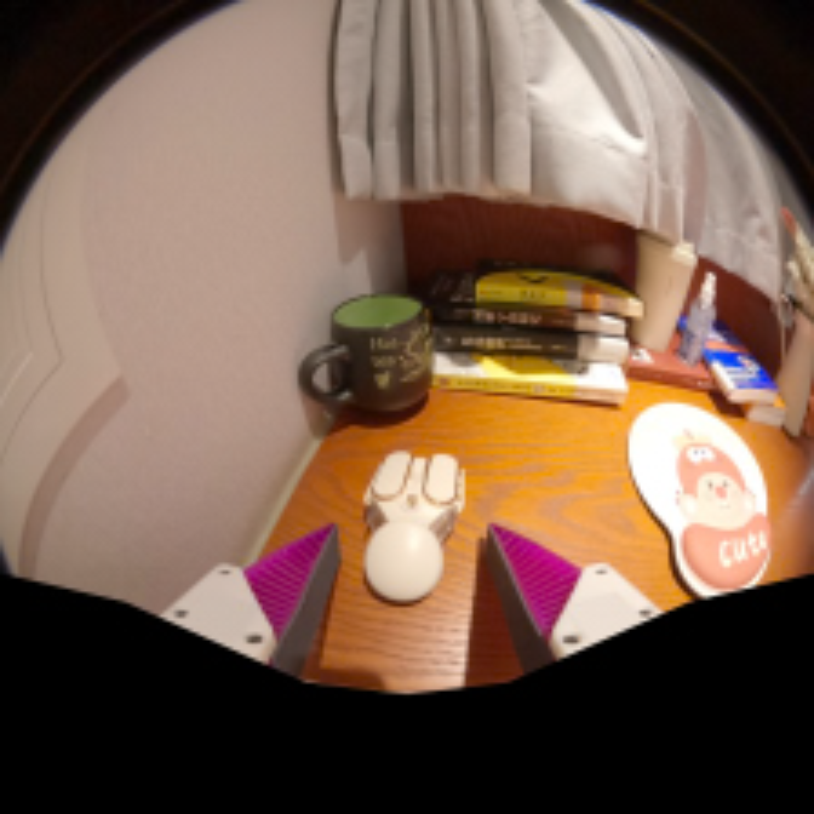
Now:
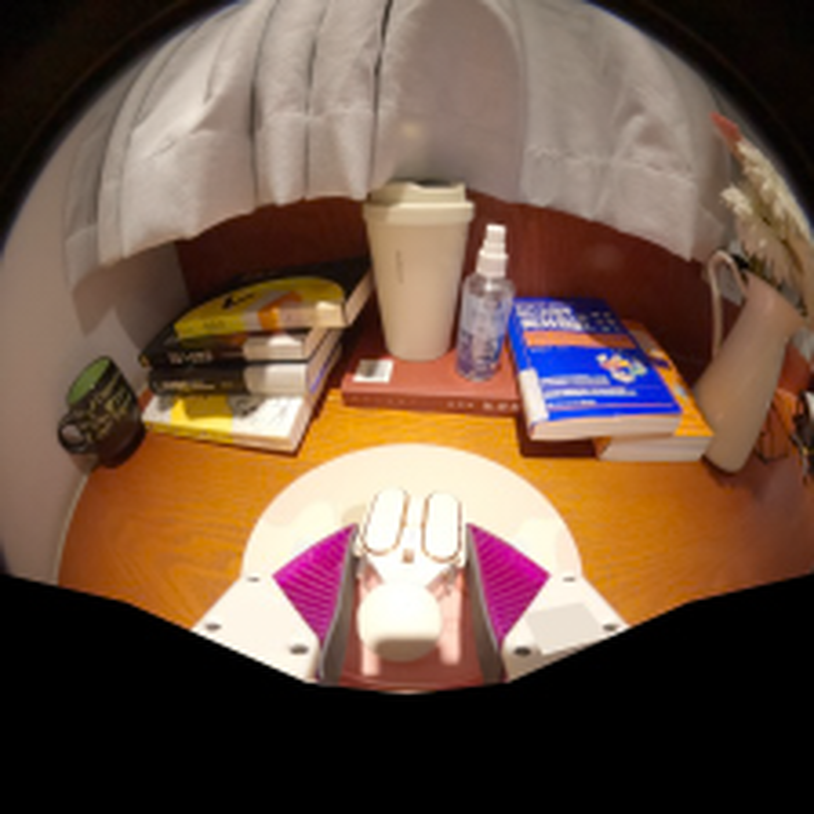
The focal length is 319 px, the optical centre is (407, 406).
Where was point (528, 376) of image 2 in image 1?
[717, 365]
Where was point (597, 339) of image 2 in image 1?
[732, 347]
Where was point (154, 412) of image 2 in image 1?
[451, 366]
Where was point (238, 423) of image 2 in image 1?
[578, 380]
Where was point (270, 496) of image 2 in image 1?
[621, 435]
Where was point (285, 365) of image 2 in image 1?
[610, 338]
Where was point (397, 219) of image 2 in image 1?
[674, 257]
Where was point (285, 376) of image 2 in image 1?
[613, 346]
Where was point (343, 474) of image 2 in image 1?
[656, 419]
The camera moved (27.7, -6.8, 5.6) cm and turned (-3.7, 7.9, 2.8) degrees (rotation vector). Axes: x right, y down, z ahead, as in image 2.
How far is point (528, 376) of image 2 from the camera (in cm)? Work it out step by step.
Match in image 1: (717, 365)
Lens distortion: too large to triangulate
Estimated depth ≈ 25.7 cm
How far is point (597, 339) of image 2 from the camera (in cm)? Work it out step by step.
Match in image 1: (732, 347)
Lens distortion: too large to triangulate
Estimated depth ≈ 28.1 cm
